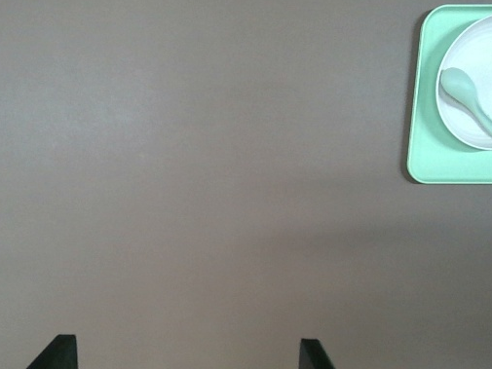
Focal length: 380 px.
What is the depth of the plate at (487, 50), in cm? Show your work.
Real size ≈ 18.8 cm
Edge pixels: (478, 20), (478, 148)
Size in pixels = 148 − 20 = 128 px
Depth = focal length × real size ÷ size in pixels = 380 × 18.8 ÷ 128 = 55.8 cm
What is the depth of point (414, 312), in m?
0.663
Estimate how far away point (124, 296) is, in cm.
65.9
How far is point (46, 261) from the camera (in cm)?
64.7
